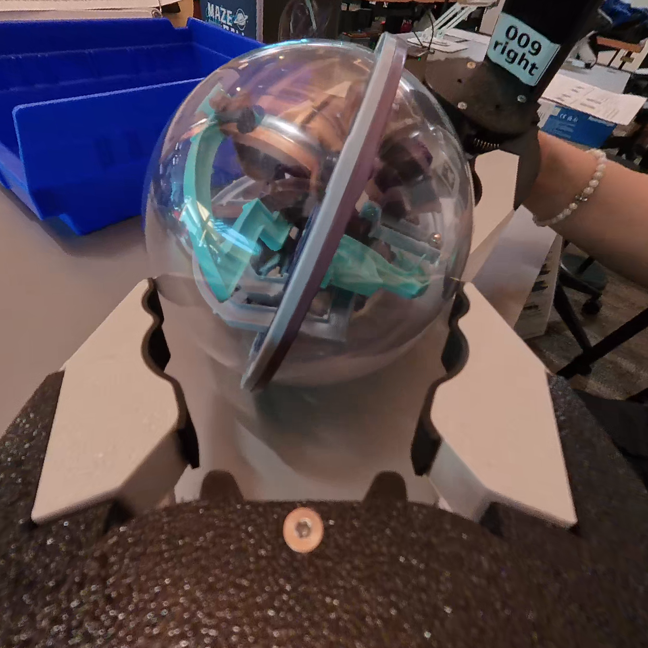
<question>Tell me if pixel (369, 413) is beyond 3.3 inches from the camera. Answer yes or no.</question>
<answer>Yes.</answer>
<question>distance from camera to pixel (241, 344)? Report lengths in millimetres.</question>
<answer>Depth: 112 millimetres.</answer>
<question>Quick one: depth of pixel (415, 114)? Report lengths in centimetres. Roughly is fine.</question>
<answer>Approximately 12 centimetres.</answer>
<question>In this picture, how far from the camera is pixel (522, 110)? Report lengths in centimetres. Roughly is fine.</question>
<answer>Somewhere near 20 centimetres.</answer>
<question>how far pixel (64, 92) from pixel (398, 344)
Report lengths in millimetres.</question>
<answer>About 458 millimetres, straight-line.</answer>
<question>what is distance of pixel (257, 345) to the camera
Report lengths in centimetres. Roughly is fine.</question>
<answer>Looks like 11 centimetres.</answer>
